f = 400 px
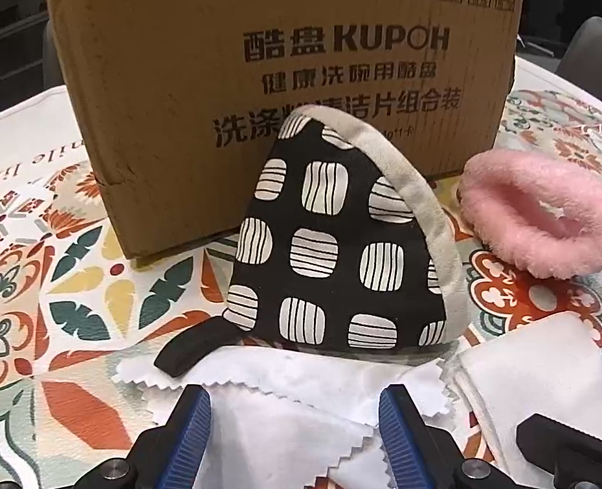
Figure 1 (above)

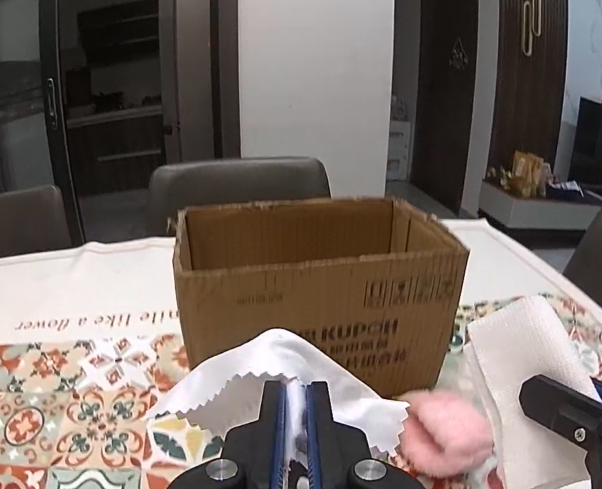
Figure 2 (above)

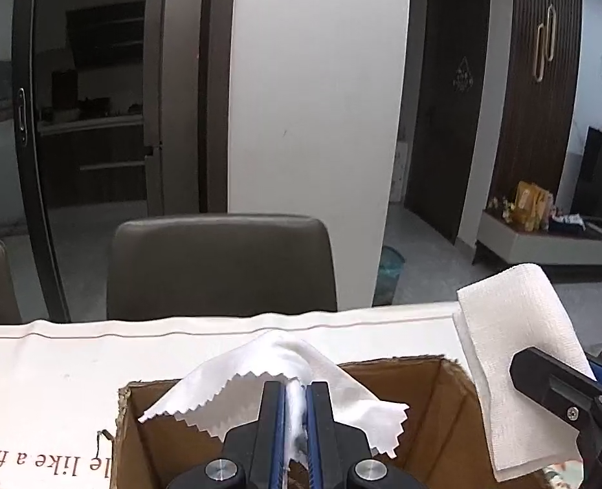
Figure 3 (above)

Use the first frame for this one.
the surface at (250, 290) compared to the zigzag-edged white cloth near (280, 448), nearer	The zigzag-edged white cloth near (280, 448)
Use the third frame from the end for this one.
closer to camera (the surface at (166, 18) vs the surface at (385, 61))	The surface at (166, 18)
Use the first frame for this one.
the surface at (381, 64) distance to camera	0.17 metres
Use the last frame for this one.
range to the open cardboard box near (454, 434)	0.26 metres
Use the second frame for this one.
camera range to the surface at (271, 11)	1.29 metres
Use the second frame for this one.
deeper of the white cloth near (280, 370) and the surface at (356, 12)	The surface at (356, 12)
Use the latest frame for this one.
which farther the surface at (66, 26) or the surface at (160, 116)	The surface at (66, 26)
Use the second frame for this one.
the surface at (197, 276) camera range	0.26 metres
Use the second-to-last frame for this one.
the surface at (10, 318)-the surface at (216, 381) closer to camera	The surface at (216, 381)
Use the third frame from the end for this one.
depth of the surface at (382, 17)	0.15 metres
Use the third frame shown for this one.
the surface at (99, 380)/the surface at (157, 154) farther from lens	The surface at (157, 154)
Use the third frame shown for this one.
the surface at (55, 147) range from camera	2.78 metres
